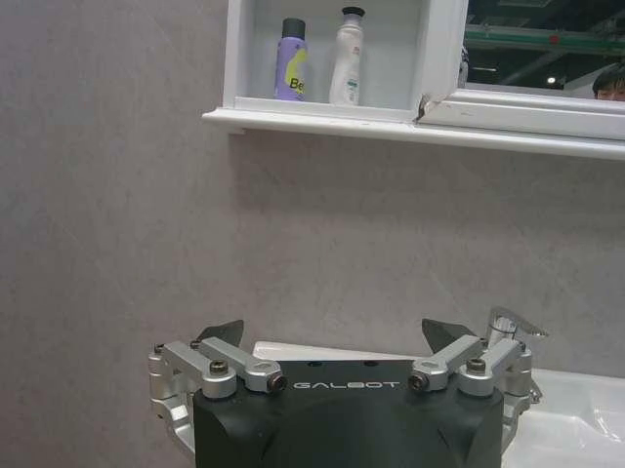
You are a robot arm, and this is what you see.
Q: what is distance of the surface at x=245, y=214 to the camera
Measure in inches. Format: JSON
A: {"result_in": 26.6}
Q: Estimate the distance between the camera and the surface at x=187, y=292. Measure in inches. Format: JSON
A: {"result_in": 27.7}
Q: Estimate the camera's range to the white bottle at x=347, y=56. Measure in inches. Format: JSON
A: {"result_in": 22.4}
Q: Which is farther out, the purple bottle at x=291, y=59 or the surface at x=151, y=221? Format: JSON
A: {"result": "surface at x=151, y=221"}
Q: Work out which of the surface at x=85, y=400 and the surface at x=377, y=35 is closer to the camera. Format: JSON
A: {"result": "surface at x=377, y=35"}
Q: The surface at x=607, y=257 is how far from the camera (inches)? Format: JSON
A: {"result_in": 25.7}
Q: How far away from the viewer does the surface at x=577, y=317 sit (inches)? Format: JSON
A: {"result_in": 26.3}
